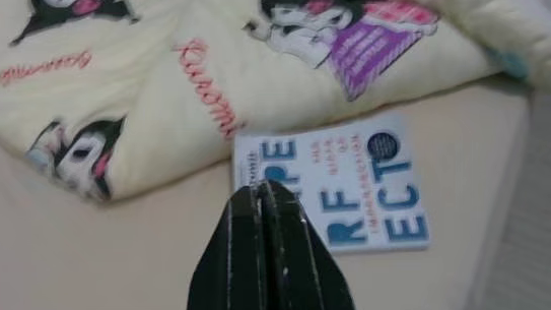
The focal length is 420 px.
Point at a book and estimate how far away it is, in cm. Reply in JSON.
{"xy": [348, 188], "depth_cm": 46.5}
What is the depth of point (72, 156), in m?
0.500
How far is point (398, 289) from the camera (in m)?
0.405
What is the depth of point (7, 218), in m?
0.505
